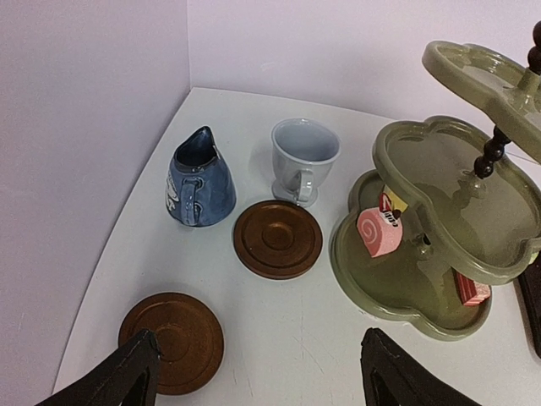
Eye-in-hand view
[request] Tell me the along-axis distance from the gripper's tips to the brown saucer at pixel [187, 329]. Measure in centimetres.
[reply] 12.1
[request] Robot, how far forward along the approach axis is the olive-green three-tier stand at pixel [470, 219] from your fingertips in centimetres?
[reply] 13.7
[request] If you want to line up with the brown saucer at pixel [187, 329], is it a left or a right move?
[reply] left
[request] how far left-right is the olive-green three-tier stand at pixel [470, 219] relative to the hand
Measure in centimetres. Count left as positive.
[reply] -20.1
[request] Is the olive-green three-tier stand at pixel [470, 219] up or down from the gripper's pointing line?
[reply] down
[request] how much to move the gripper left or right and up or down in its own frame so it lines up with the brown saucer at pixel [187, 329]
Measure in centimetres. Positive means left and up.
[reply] 7.7, -14.6
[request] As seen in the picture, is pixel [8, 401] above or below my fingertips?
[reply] below
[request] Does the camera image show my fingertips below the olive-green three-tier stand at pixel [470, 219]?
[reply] yes
